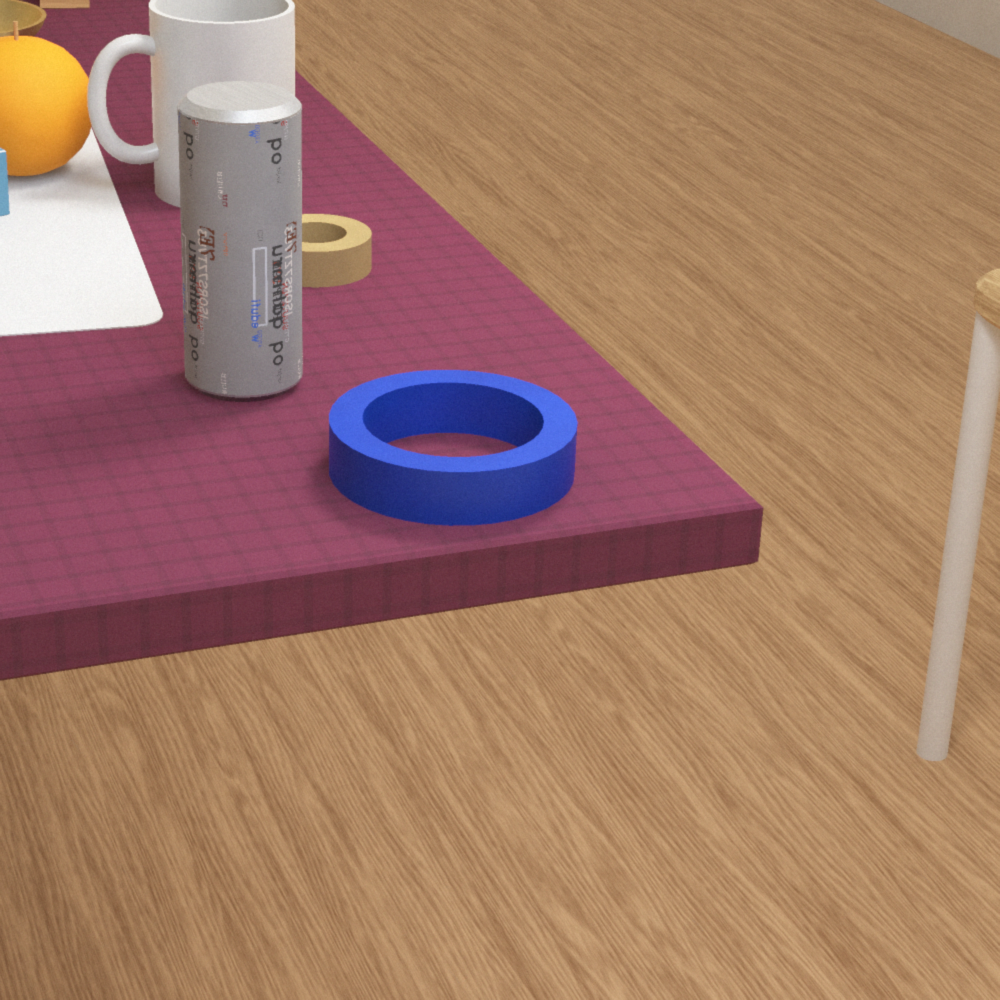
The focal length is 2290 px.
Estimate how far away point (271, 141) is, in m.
0.972
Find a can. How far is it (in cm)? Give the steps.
Location: (241, 239)
Opposite edges: (240, 81), (240, 401)
Size in the image = 401 - 81 = 320 px
Real size: about 14.0 cm
Depth = focal length * real size / size in the image = 2290 * 14.0 / 320 = 100.2 cm
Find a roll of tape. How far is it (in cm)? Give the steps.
Location: (452, 479)
Opposite edges: (329, 448), (575, 448)
Size in the image = 575 - 329 = 246 px
Real size: about 10.1 cm
Depth = focal length * real size / size in the image = 2290 * 10.1 / 246 = 94.0 cm
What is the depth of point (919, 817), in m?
1.998
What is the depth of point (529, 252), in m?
3.248
